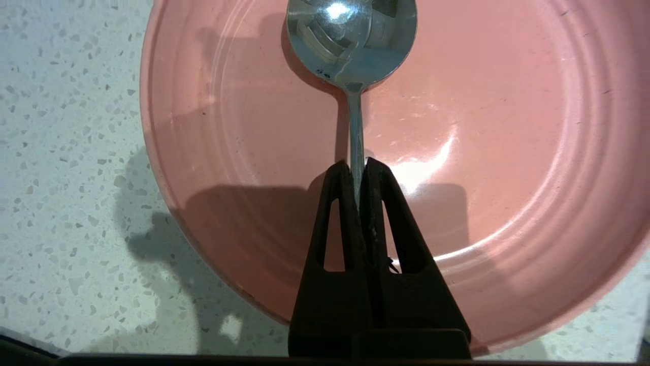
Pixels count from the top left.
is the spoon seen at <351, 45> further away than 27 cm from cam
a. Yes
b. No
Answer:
b. No
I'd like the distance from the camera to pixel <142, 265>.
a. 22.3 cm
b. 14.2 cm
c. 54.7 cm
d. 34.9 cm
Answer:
b. 14.2 cm
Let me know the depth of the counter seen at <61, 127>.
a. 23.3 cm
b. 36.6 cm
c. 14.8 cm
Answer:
c. 14.8 cm
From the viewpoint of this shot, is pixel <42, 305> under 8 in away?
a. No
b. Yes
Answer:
b. Yes
